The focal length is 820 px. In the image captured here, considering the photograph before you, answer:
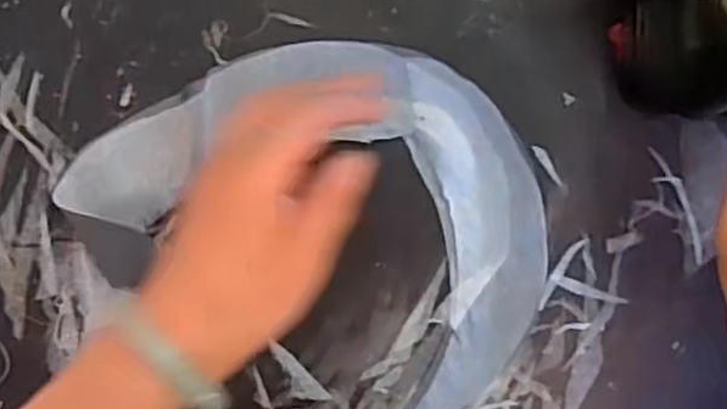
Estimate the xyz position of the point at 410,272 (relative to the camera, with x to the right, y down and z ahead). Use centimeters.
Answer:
(2.6, 3.8, 46.3)

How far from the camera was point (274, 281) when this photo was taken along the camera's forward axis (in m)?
0.331

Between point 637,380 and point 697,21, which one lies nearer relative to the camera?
point 697,21

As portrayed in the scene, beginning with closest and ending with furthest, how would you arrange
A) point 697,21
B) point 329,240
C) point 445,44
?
1. point 329,240
2. point 697,21
3. point 445,44

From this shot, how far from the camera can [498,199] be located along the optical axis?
1.499 ft

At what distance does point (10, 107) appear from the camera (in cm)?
43.4

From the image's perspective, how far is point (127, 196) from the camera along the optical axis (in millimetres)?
431

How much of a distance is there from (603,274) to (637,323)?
0.115ft

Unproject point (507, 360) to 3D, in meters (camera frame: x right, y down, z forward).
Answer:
(0.081, 0.089, 0.468)

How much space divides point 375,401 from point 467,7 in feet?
0.740

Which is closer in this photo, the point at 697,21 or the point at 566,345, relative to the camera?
the point at 697,21

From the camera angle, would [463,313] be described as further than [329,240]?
Yes

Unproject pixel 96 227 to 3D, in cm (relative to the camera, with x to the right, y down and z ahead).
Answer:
(-14.6, 1.2, 43.9)

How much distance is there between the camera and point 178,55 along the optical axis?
442mm

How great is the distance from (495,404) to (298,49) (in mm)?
228

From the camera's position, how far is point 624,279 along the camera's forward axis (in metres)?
0.475

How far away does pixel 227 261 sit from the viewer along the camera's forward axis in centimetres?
32.9

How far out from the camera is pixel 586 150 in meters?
0.467

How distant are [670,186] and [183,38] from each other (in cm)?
28.4

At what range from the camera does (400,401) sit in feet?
1.526

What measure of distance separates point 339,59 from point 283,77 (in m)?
0.031

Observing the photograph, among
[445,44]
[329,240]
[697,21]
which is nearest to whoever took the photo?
[329,240]

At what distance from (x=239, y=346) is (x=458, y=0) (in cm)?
23.4
